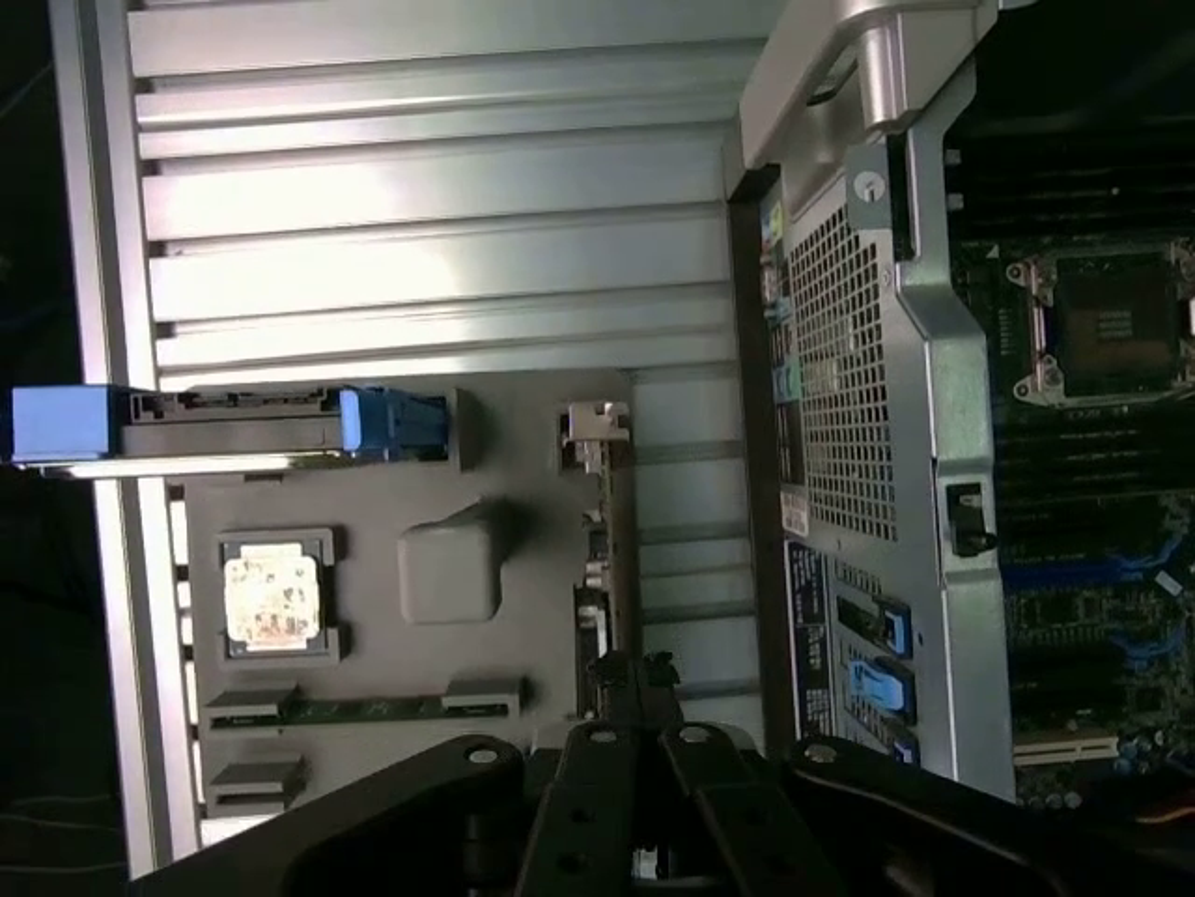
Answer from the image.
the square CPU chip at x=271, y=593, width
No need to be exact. 45 millimetres, roughly.
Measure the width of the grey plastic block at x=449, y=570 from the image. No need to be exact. About 31 millimetres.
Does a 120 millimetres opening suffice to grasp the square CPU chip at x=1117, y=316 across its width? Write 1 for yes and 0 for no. 1
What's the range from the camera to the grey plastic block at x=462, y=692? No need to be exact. 344 millimetres or so.
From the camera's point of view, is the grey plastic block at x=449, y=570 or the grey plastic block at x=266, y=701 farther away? Farther: the grey plastic block at x=266, y=701
